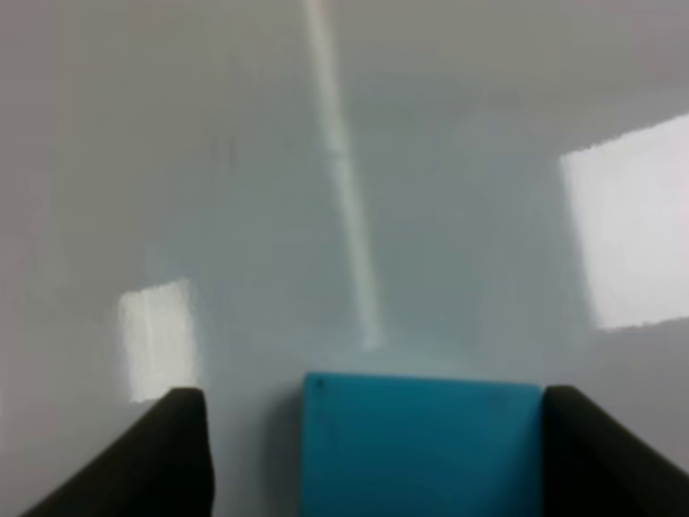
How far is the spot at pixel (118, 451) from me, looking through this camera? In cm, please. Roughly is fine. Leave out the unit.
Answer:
9
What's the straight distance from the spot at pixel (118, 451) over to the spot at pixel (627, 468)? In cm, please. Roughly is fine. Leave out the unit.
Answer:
7
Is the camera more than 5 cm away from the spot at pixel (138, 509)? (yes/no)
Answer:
Yes
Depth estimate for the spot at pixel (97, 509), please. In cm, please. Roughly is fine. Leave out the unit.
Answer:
8
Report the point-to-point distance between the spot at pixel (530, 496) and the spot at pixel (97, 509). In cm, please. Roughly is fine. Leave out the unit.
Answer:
6
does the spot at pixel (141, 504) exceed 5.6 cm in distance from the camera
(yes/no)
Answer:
Yes
